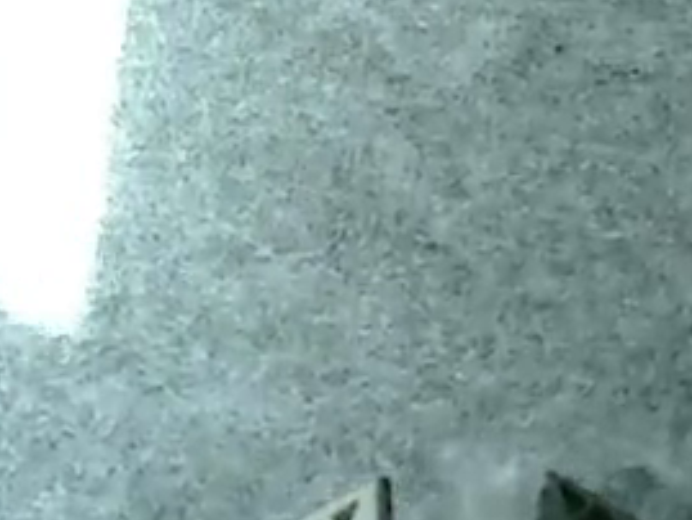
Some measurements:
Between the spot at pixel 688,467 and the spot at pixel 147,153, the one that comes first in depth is the spot at pixel 688,467.
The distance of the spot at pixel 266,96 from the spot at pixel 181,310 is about 0.042 metres.
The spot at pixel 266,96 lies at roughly 0.214 metres from the camera.
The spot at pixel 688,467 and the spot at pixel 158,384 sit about 0.087 metres from each other.
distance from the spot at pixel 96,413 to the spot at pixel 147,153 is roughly 0.047 metres
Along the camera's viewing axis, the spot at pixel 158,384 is 0.196 metres out.
